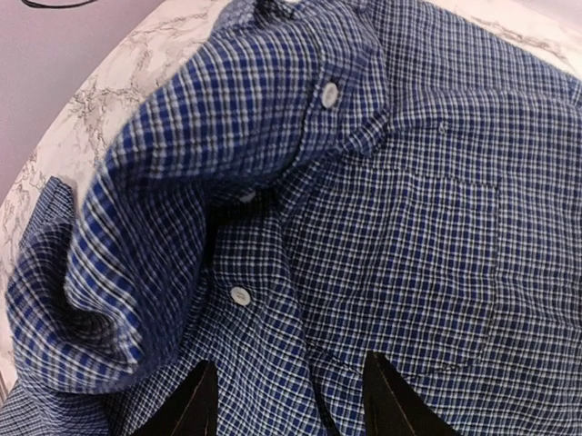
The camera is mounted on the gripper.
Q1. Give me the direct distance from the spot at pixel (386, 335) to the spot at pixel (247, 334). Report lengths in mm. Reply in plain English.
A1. About 78 millimetres apart.

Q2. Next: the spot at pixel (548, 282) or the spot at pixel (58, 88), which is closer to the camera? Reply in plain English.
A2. It looks like the spot at pixel (548, 282) is nearer.

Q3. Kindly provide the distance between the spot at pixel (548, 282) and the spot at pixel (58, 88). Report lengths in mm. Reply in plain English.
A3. 681 millimetres

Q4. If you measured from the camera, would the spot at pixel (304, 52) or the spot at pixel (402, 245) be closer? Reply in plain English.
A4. The spot at pixel (304, 52) sits closer.

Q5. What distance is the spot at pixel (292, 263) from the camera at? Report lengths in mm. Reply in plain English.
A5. About 190 millimetres from the camera.

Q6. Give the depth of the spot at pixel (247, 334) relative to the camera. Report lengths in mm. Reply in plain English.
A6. Around 171 millimetres.

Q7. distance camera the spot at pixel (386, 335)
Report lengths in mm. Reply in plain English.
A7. Close to 158 millimetres.

